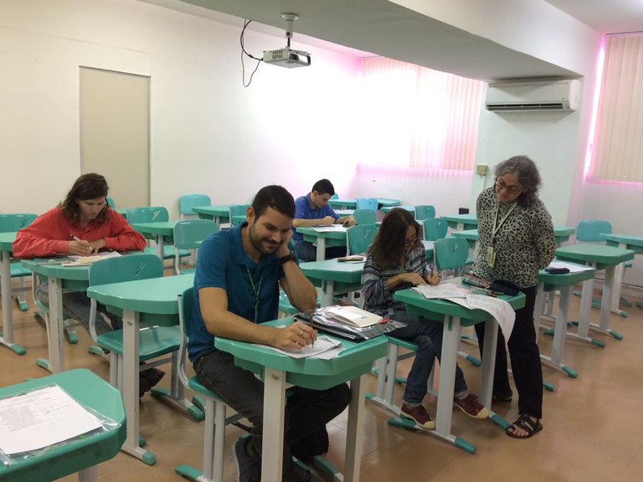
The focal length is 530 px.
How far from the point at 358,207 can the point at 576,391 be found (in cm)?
444

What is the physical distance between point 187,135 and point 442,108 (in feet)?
12.0

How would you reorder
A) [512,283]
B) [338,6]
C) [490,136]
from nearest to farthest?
[512,283] → [338,6] → [490,136]

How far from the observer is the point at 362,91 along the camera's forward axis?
8.90 m

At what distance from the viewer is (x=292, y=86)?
25.6ft

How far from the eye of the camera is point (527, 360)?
9.36ft

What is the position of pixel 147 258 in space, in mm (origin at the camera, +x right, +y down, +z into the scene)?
(-900, 89, 2732)

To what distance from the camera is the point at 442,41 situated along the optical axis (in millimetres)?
4363

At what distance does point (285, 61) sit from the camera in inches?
184

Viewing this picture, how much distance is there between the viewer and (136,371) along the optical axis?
2.28 metres

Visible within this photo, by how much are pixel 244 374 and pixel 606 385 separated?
2792 millimetres

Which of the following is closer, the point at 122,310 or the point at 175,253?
the point at 122,310

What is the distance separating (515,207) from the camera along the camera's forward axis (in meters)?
2.77

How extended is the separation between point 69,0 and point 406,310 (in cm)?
491

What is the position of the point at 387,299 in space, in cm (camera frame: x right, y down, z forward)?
(35, 31, 283)

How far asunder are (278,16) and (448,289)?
249 cm

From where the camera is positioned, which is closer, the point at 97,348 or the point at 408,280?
the point at 408,280

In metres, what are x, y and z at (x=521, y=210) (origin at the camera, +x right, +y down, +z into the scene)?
(1.04, -0.16, 2.76)

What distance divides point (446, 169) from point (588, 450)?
554 cm

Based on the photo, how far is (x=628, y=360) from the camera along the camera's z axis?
13.4 ft

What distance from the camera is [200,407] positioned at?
9.21 feet

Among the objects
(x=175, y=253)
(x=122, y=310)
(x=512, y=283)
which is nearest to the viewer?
(x=122, y=310)

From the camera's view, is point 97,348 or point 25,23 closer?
point 97,348
